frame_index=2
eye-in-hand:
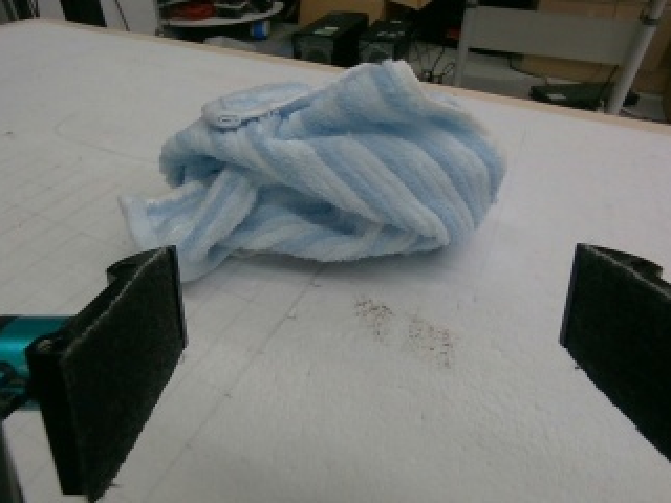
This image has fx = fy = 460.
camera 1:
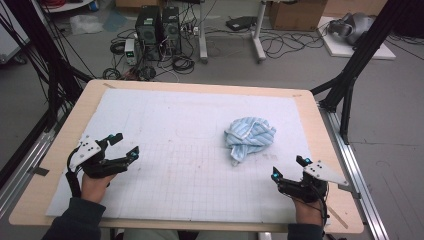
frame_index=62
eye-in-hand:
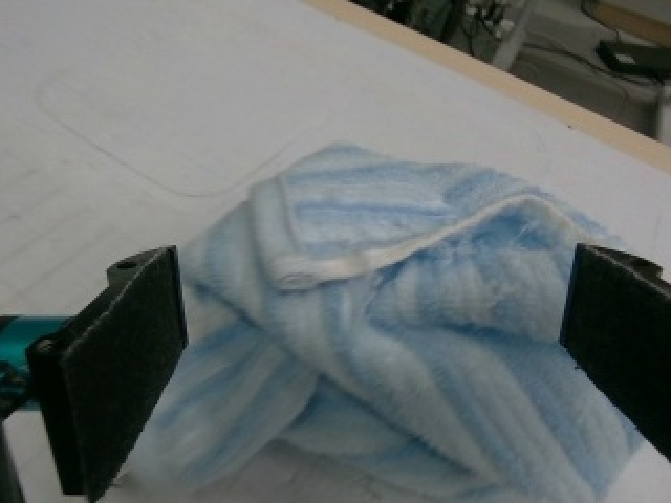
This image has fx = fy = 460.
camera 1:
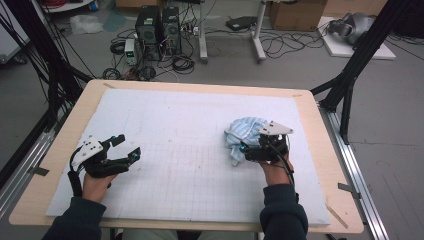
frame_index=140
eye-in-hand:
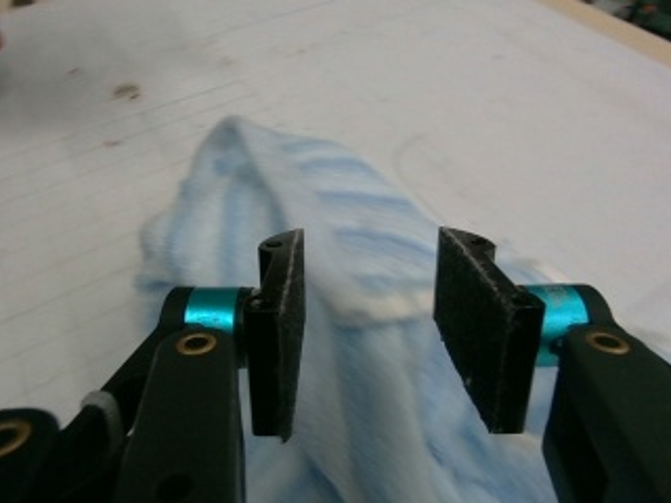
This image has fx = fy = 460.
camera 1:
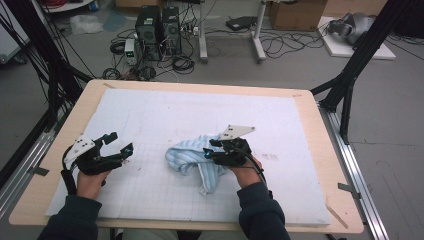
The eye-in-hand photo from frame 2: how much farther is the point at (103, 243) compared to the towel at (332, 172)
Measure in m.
About 0.046 m further away.

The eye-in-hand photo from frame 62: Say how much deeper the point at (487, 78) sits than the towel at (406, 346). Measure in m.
0.246 m farther.

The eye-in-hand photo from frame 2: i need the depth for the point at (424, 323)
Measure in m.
Approximately 0.212 m.

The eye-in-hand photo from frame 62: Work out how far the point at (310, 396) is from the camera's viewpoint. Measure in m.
0.137 m from the camera.

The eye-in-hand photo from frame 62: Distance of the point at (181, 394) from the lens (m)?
0.135 m, roughly.

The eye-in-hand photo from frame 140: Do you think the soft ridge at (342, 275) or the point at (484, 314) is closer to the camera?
Looks like the point at (484, 314).

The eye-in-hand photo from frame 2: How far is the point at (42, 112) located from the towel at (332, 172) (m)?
Just about 0.322 m.

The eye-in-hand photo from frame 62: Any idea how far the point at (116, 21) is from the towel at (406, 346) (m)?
0.326 m or so.

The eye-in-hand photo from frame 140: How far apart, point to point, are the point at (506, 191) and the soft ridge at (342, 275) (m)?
That's roughly 0.104 m.

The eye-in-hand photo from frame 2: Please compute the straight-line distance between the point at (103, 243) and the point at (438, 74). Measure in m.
Around 2.199 m.

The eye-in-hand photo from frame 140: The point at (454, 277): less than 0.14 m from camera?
Yes

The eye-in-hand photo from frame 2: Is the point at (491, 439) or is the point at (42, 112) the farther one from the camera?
The point at (42, 112), by depth.

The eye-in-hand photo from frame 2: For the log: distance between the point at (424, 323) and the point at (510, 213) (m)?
roughly 0.112 m

